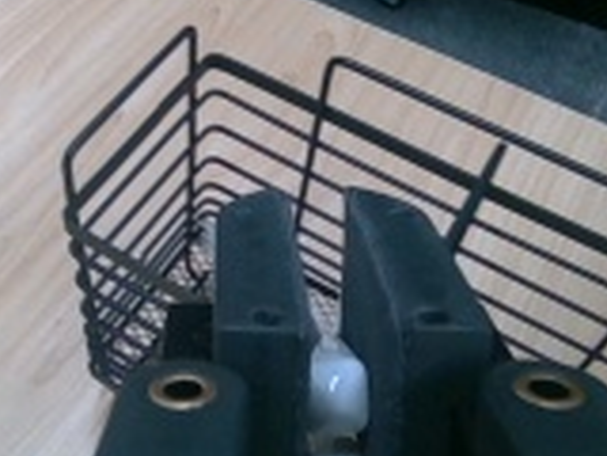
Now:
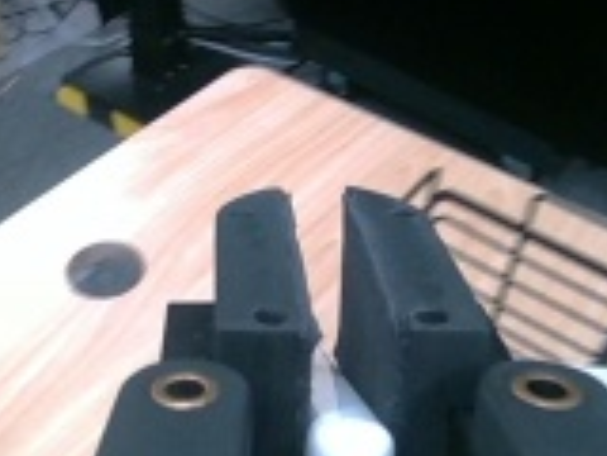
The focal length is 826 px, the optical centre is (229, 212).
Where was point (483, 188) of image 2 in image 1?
[311, 30]
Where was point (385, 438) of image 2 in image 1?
moved
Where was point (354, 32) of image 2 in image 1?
out of view
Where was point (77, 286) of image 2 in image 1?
out of view
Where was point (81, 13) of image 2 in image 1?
out of view
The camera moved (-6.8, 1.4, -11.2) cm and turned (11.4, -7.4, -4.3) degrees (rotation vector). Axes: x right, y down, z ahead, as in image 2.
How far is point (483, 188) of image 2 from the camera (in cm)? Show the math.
In image 1: (311, 30)
Lens distortion: small
With the camera's turn undone = (311, 30) rotated by (-11.4, 7.4, 4.3) degrees = (425, 206)
Disparity in x = 425 - 483 = -58 px
Pixels from centre = 425 - 229 = 196 px
Depth = (focal length × move right - pixels from centre × move ahead) / disparity = (826 × (-6.8) - 196 × (-11.2)) / (-58) = (-5616.8 - (-2195.2)) / (-58) = -3421.6 / (-58) = 59.0 cm
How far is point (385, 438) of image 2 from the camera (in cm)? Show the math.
In image 1: it moved, so can't triangulate
Depth by eye ≈ 8.1 cm
